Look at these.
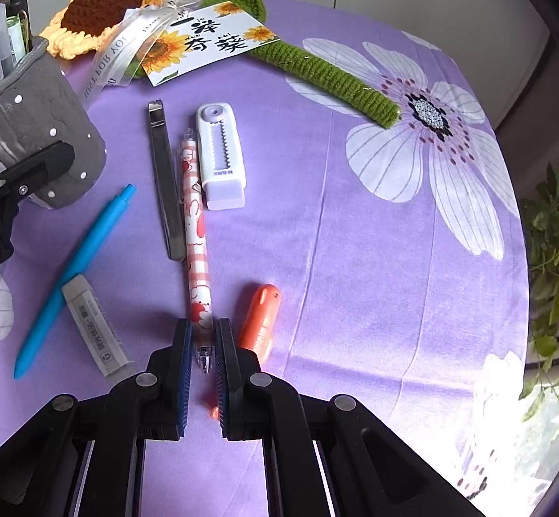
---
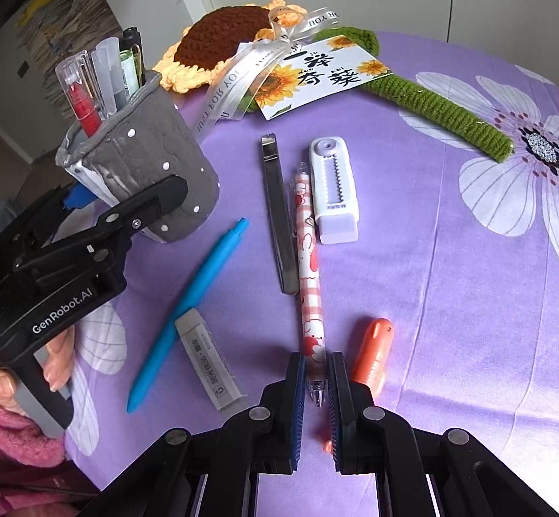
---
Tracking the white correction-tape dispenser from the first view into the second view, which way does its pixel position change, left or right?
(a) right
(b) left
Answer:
a
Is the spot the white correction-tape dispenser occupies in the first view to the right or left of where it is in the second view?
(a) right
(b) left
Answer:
b
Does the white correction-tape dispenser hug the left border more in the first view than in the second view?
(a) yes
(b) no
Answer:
a
